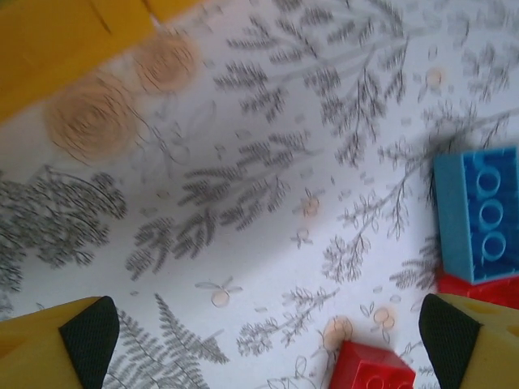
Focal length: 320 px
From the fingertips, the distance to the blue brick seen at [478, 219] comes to 5 inches.
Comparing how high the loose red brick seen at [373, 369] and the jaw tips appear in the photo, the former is lower.
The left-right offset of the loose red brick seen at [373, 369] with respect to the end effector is 2 inches to the right.
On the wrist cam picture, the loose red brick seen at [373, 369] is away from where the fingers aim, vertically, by 3 inches down.
